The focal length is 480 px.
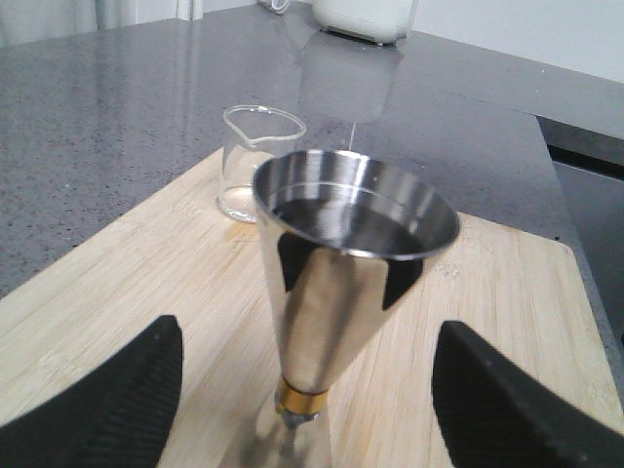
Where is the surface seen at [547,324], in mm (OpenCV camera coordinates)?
(132, 62, 272)

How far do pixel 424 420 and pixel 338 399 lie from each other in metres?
0.036

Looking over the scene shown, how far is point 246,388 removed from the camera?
19.8 centimetres

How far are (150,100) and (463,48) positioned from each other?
91.3 centimetres

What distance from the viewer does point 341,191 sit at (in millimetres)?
125

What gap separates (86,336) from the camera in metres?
0.206

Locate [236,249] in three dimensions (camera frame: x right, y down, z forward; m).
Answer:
(-0.044, 0.020, 0.278)

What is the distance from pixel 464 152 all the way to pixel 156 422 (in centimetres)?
50.8

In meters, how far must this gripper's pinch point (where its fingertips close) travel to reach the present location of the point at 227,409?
0.090

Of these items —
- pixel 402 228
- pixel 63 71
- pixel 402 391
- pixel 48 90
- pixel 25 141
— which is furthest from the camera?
pixel 63 71

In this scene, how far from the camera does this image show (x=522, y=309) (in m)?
0.279

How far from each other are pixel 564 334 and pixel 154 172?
29.9cm

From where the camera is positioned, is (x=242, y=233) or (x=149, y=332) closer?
(x=149, y=332)

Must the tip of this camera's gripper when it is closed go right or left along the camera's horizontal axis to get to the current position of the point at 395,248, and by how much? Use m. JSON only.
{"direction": "right", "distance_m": 0.020}

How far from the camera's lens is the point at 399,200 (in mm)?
122

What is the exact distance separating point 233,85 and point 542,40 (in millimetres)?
904

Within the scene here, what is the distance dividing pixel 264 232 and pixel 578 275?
0.296 metres

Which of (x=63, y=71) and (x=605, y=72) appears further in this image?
(x=605, y=72)

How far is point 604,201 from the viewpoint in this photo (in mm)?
751

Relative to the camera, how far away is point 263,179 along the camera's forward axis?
0.364 feet

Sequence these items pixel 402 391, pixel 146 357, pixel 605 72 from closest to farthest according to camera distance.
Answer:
pixel 146 357
pixel 402 391
pixel 605 72

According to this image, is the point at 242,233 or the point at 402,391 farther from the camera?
the point at 242,233

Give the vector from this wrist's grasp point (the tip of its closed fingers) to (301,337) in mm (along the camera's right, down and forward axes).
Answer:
(-2, -5, -6)

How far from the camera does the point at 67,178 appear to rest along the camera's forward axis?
0.341m

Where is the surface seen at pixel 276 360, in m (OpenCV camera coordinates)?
(-0.016, 0.065, 0.213)

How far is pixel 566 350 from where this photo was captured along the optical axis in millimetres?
256

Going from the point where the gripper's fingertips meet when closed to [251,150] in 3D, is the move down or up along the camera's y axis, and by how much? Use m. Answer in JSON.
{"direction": "up", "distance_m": 0.069}
